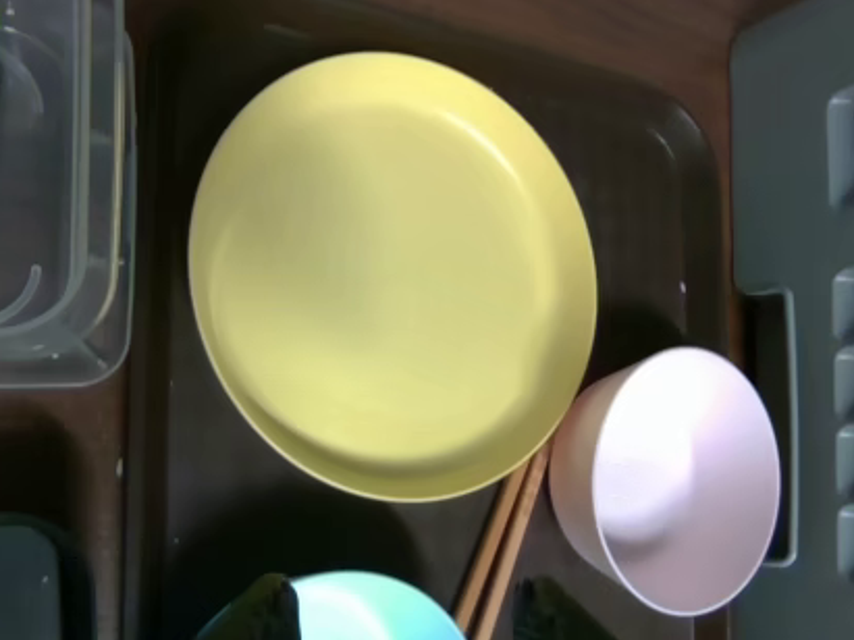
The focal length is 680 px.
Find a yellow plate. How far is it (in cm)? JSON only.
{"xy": [393, 267], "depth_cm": 29.2}
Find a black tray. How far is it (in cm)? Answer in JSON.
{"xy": [233, 518], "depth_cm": 25.8}
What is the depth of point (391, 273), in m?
0.291
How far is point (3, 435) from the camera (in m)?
0.229
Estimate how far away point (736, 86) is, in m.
0.400
